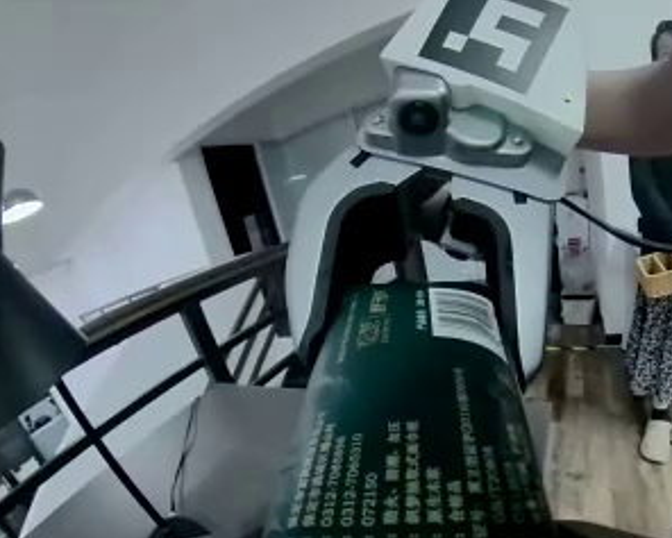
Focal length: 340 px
The spot at [207, 221] sits 391.4 cm from the camera.
From where the picture was taken, the spot at [132, 330] is about 86.2 cm away.
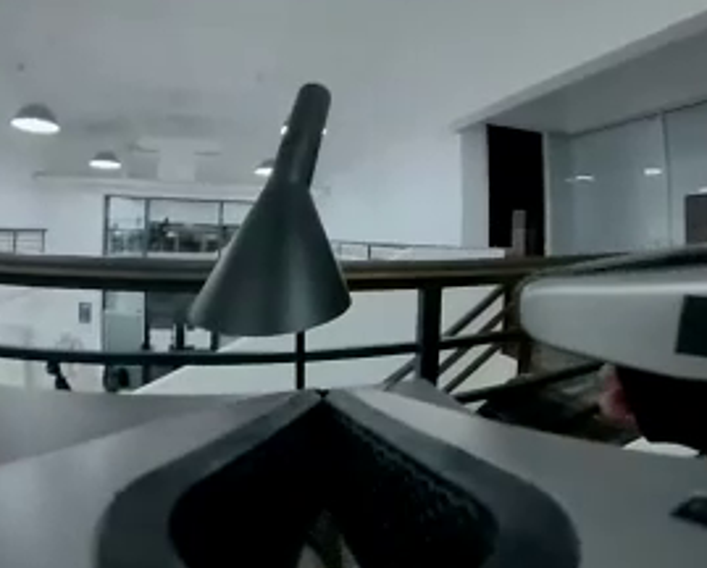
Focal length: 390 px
The spot at [429, 293] sits 109.0 cm from the camera.
From where the picture was taken, the spot at [590, 248] is about 423.5 cm away.
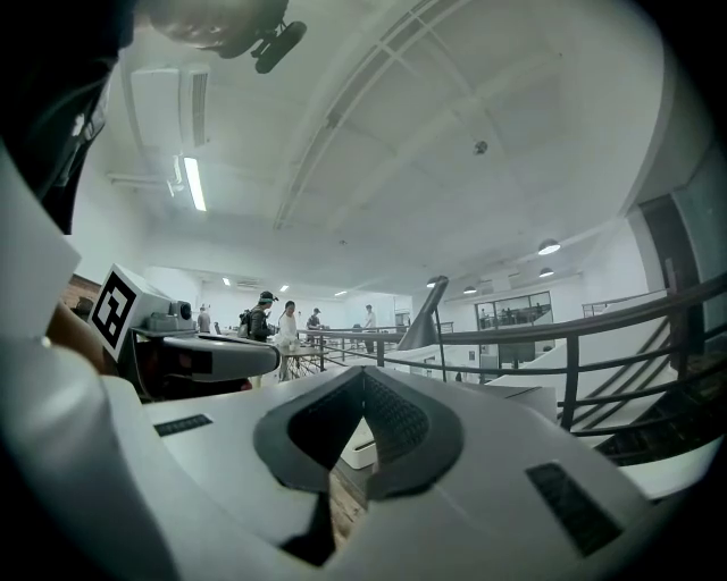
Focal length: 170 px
The spot at [393, 188] sits 296.9 cm from the camera.
From where the picture was taken, the spot at [464, 207] is about 324.8 cm away.
